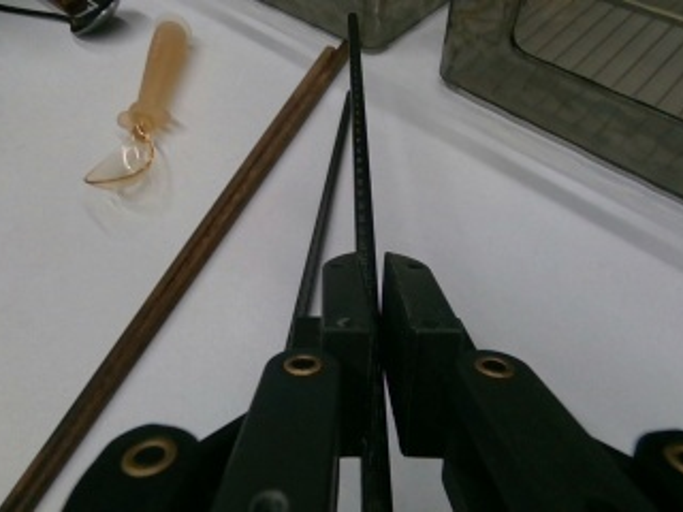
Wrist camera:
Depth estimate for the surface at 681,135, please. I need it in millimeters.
171 mm or so.
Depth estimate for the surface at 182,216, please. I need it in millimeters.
198 mm or so.
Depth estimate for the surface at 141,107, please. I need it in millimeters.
224 mm or so.
